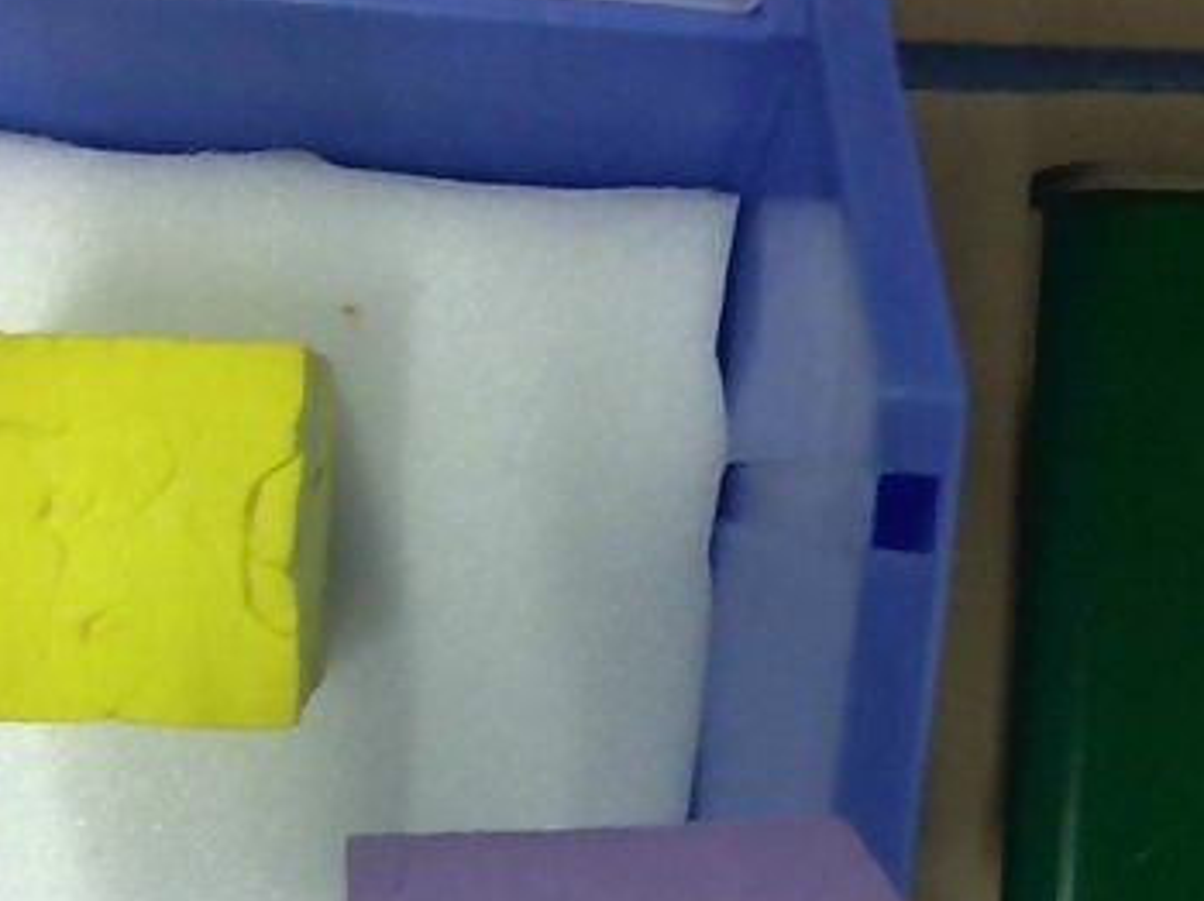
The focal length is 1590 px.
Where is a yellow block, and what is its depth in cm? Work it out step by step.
Pixel: (132, 483)
Edge pixels: (121, 717), (137, 339)
Size in the image = √((137 − 121)² + (717 − 339)²) = 378 px
Physical size ≈ 6.0 cm
Distance from the camera = focal length × physical size / size in the image = 1590 × 6.0 / 378 = 25.2 cm
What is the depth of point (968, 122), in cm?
33.9
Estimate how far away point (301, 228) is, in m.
0.306
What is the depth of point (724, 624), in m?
0.304
